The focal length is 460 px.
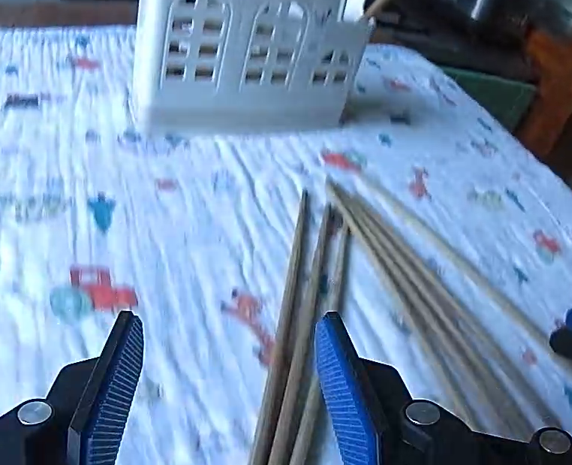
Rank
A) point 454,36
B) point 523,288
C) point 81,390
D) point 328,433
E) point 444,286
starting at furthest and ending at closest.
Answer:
point 454,36 > point 523,288 > point 444,286 > point 328,433 > point 81,390

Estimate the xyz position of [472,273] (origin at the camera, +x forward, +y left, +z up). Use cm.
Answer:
(32.3, -13.8, -3.1)

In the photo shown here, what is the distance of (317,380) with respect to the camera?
228mm

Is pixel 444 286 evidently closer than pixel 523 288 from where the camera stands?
Yes

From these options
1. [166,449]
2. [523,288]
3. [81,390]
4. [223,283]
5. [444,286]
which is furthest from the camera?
[523,288]

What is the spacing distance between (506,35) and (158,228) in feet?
3.678

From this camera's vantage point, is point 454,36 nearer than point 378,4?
No

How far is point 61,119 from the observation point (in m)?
0.331

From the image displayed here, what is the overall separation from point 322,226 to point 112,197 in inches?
5.51

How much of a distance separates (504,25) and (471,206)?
0.881 m

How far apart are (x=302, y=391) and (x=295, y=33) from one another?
0.254 metres

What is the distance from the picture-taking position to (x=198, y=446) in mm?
189

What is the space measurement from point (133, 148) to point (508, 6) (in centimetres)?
105.4

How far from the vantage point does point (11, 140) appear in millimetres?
297

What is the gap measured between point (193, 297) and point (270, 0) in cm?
21.2

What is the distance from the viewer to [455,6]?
99.7 centimetres

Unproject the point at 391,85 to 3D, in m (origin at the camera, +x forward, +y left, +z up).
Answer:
(0.560, -0.138, 0.184)

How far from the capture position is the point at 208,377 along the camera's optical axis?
21.6 centimetres

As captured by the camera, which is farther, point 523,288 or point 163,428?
point 523,288

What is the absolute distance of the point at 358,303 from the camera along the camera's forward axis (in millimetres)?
276

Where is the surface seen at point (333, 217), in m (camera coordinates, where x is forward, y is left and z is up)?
(0.326, -0.034, 0.010)

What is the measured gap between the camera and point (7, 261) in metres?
0.225

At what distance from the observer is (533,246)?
1.242ft
